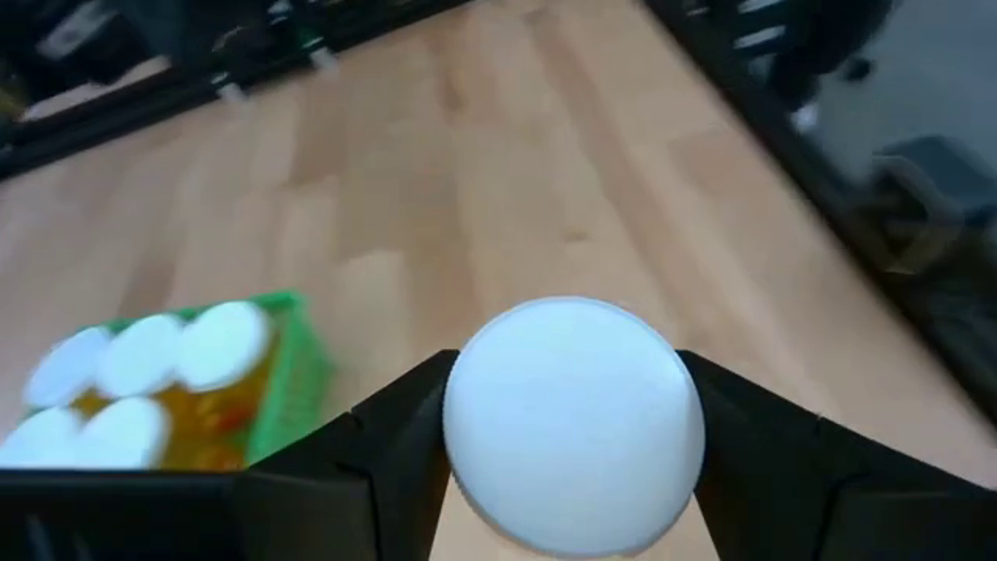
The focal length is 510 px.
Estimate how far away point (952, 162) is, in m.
0.209
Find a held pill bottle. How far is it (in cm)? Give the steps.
Position in the image: (572, 424)
Opposite edges: (444, 426), (704, 426)
Size in pixels = 704 − 444 = 260 px
Real size ≈ 4.5 cm
Depth = focal length × real size / size in pixels = 510 × 4.5 / 260 = 8.8 cm
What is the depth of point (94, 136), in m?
0.551
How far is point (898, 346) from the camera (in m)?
0.229
